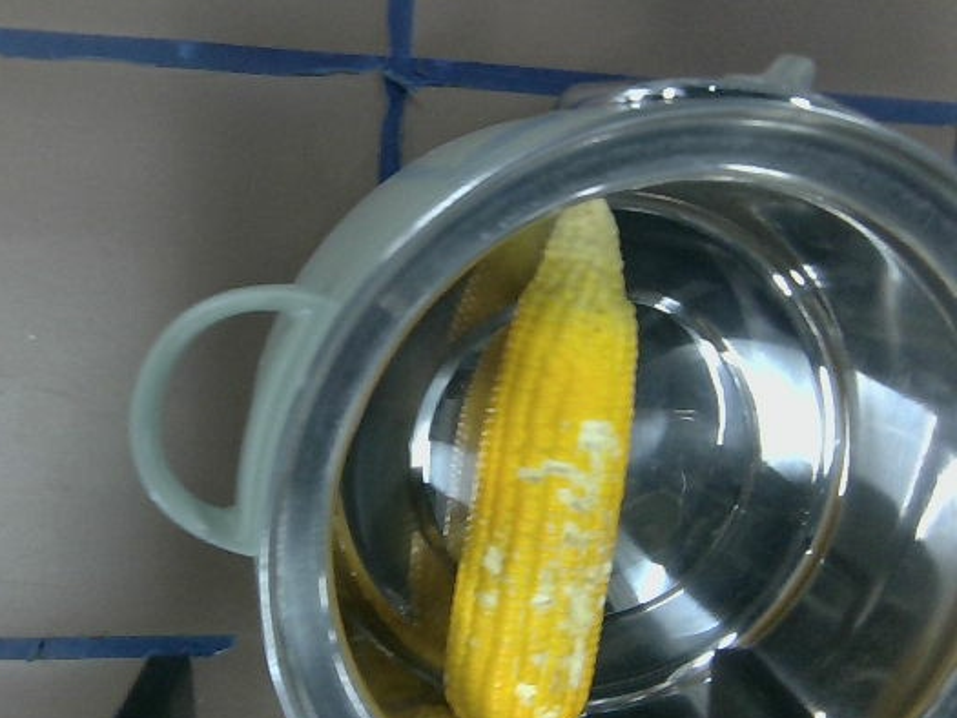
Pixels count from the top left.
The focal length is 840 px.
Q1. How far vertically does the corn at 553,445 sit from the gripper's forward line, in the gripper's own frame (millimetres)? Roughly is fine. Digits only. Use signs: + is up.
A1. +20

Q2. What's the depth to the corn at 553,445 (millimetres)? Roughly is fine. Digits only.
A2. 273

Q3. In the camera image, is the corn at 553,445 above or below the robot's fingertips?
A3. above

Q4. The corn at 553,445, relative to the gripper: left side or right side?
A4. right

